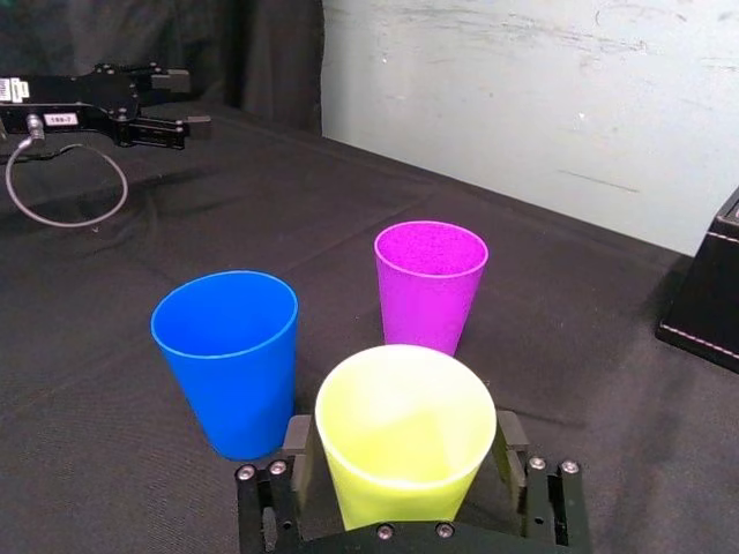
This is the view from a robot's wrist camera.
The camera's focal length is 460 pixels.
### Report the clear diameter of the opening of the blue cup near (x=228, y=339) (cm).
6.1

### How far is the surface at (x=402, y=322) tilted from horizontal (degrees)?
83

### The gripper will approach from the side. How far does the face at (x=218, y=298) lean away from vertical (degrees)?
4

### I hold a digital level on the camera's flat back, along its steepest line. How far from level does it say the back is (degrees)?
56

